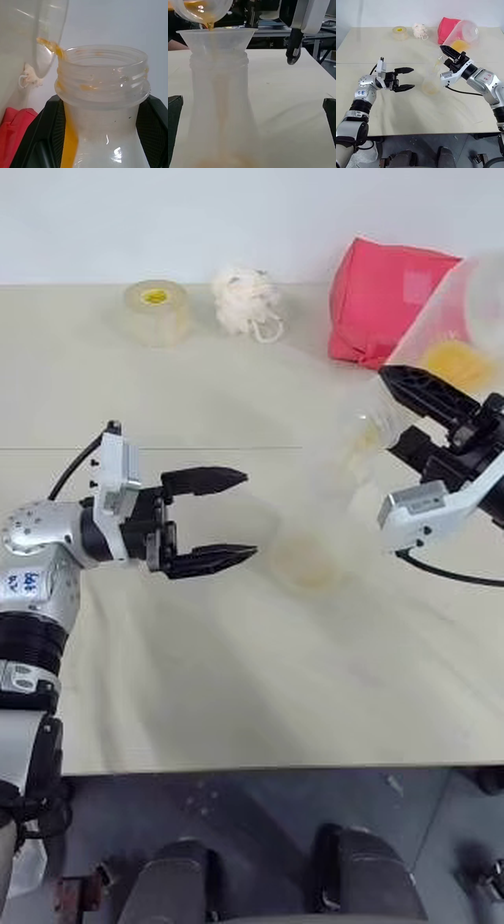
Is it more than 49 mm from the camera to the surface at column 182, row 103? Return a boolean. -> true
Is it more than 300 mm from the camera to the surface at column 325, row 12? Return a boolean. -> false
Is it more than 90 mm from the camera to the surface at column 307, row 23? Return a boolean. -> true
